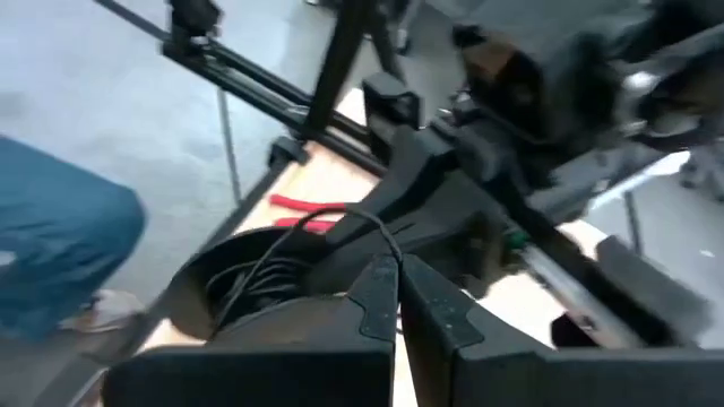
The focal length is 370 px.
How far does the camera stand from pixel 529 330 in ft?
1.755

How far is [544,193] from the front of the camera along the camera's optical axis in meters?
0.146

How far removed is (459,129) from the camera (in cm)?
16.1

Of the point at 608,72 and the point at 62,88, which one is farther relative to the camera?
the point at 62,88

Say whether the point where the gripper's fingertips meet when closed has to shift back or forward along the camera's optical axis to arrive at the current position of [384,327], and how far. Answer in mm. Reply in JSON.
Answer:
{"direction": "back", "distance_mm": 46}

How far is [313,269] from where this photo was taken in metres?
0.141

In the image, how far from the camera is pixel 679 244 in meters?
2.281

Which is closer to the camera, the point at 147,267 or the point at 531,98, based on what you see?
the point at 531,98

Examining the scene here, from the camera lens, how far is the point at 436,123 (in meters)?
0.168

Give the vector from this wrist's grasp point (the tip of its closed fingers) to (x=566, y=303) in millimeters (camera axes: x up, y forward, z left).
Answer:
(-16, 19, -61)

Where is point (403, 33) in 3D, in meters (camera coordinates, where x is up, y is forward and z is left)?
(1.085, 2.299, -0.248)

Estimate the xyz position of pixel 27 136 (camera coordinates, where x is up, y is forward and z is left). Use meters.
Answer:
(0.231, 1.213, 1.125)

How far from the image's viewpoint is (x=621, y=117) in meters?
0.129

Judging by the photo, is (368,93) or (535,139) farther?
(368,93)

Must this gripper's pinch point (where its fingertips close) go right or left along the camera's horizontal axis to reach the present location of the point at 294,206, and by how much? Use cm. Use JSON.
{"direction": "left", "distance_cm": 10.5}

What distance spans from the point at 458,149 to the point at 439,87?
221.0 cm

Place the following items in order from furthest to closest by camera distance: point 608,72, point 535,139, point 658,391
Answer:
point 535,139 > point 608,72 > point 658,391

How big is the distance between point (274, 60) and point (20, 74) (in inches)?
39.38

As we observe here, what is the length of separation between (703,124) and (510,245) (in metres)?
0.096

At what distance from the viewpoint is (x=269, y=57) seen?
188.2 cm

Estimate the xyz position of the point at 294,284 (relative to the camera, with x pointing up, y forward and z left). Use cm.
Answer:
(-3.0, 13.9, 2.6)

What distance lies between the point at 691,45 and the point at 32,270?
0.875 metres

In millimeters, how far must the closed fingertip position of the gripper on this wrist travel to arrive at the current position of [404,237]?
31

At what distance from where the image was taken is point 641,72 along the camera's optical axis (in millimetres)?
120

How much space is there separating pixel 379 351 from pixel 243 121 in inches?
66.09

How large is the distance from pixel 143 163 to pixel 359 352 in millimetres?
1510

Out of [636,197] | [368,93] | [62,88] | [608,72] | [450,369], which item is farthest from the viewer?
[636,197]
